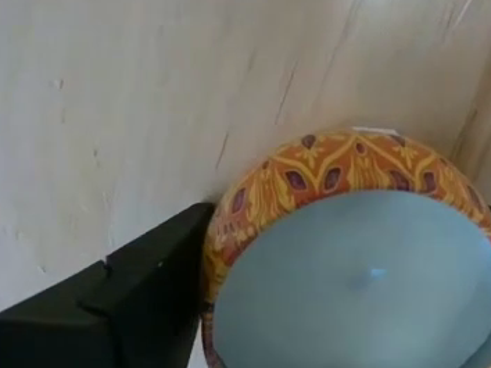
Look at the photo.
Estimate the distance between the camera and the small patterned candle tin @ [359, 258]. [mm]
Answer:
81 millimeters
